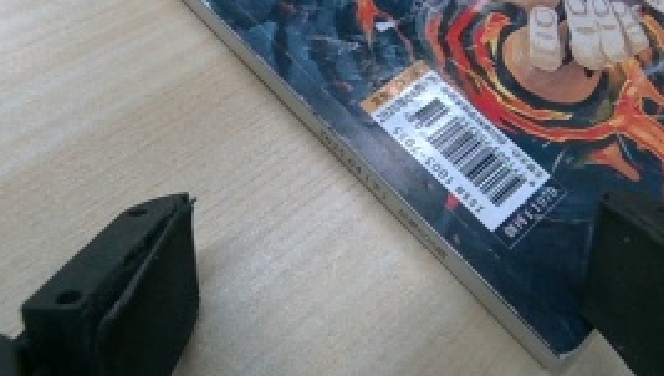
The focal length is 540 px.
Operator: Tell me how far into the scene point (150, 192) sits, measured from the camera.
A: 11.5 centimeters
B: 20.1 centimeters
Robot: A: 11.5 centimeters
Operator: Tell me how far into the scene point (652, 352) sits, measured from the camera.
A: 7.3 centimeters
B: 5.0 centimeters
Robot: A: 7.3 centimeters
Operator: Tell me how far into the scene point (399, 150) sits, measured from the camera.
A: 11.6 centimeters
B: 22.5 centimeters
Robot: A: 11.6 centimeters
